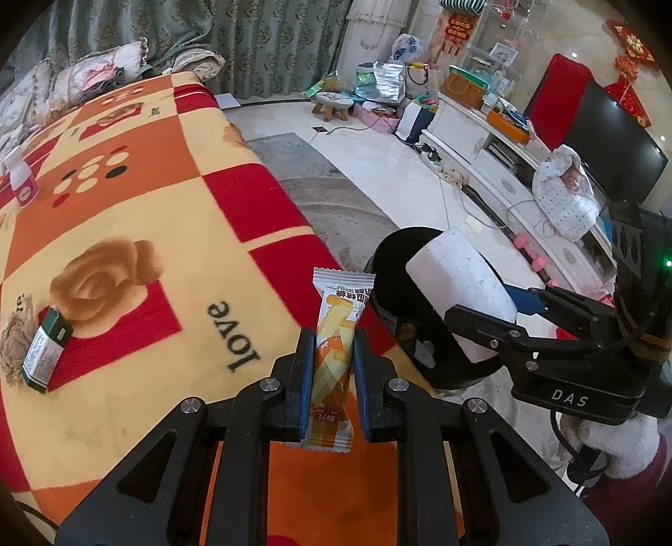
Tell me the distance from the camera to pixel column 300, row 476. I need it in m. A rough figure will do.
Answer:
0.13
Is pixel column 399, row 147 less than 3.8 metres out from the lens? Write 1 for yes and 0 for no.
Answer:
1
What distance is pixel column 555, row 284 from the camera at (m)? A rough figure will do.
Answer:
1.02
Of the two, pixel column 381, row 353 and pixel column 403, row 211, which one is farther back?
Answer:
pixel column 403, row 211
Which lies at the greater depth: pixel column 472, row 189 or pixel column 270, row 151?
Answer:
pixel column 472, row 189
